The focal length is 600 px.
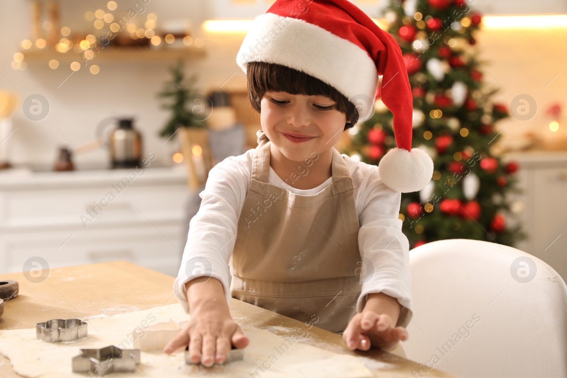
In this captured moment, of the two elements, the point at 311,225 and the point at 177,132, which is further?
the point at 177,132

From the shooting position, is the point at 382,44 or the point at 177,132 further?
the point at 177,132

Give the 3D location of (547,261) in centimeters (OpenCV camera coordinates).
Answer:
(126, 34, 285)

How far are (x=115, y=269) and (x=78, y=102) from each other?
2.29 metres

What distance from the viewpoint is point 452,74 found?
243 cm

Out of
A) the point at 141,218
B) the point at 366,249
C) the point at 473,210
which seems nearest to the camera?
the point at 366,249

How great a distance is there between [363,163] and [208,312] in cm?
46

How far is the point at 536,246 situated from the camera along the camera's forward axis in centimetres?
288

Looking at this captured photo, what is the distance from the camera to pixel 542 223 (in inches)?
113

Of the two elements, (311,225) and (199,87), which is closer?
(311,225)

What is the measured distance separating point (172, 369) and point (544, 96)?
10.9ft

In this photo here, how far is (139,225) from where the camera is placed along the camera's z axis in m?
2.86

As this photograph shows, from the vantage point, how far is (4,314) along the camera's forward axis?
35.0 inches

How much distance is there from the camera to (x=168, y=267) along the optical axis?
2948 mm

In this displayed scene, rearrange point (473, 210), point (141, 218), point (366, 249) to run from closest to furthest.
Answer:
1. point (366, 249)
2. point (473, 210)
3. point (141, 218)

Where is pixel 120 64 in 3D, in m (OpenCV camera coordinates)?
(-0.89, -0.68, 3.25)

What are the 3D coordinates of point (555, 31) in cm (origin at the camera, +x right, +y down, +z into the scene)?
(157, -91, 346)

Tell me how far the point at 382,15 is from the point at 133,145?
1.35 meters

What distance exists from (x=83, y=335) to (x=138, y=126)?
2.66 metres

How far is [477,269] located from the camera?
3.10 feet

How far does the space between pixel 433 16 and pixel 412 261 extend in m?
1.71

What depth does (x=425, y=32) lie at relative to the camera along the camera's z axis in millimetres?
2486

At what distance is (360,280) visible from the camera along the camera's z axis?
40.2 inches
